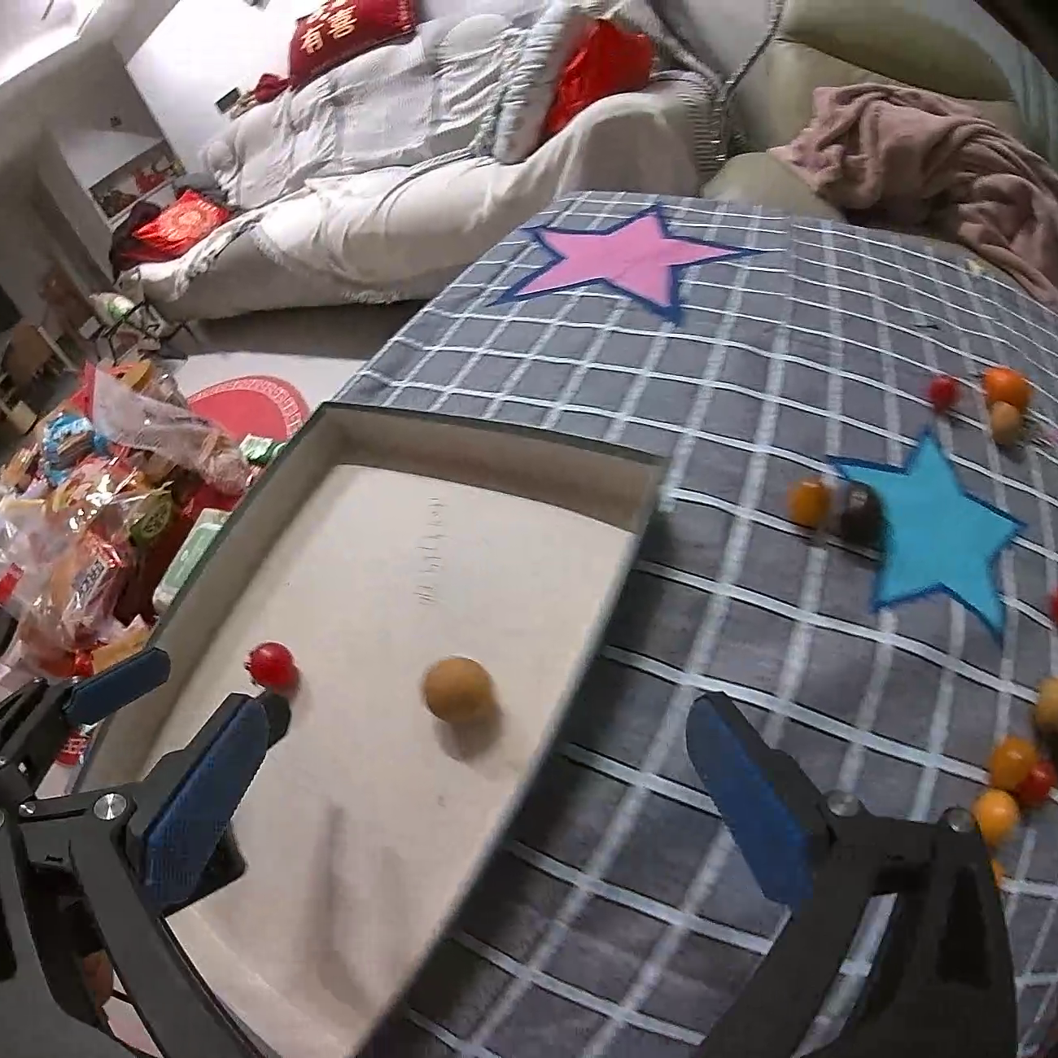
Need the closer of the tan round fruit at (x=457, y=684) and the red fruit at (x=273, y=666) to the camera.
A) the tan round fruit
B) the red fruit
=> A)
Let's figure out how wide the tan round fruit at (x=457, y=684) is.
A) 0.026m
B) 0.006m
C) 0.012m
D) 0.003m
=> A)
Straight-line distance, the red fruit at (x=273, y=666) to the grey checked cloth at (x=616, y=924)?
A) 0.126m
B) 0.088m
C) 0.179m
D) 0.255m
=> C)
